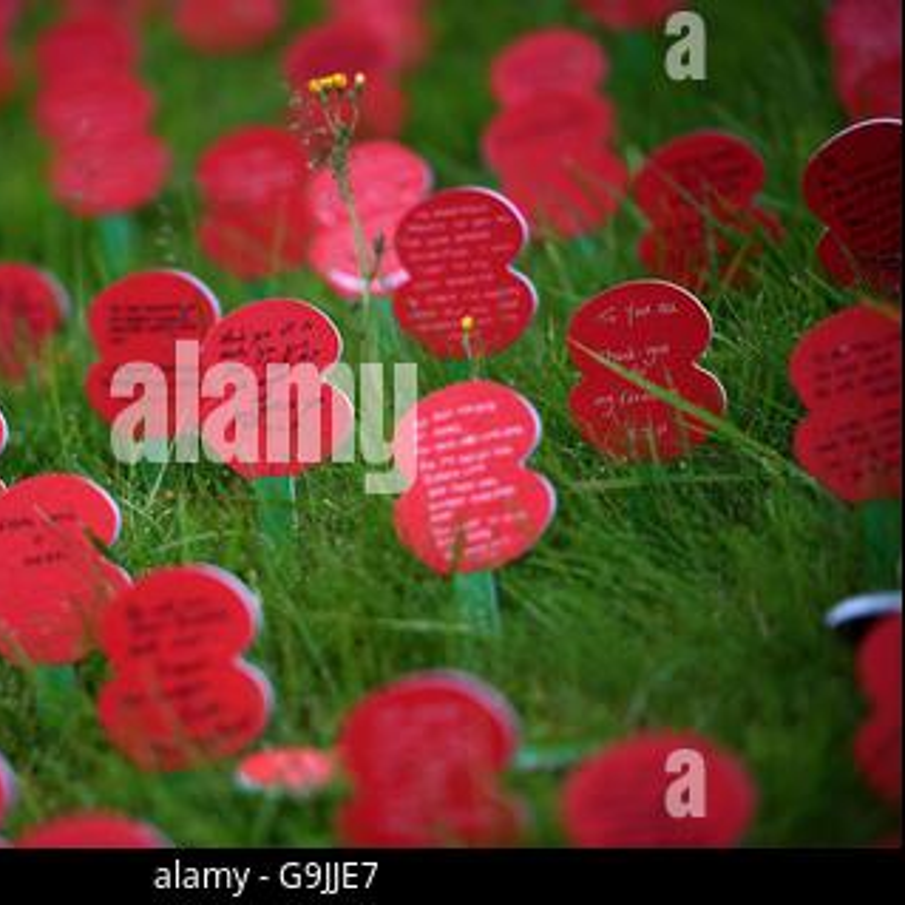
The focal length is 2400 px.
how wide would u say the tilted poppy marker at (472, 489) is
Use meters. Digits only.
0.08
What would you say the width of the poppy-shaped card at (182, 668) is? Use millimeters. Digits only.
77
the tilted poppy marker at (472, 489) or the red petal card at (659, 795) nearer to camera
red petal card
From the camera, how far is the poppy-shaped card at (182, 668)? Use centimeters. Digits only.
118
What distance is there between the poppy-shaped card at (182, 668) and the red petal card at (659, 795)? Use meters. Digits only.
0.25
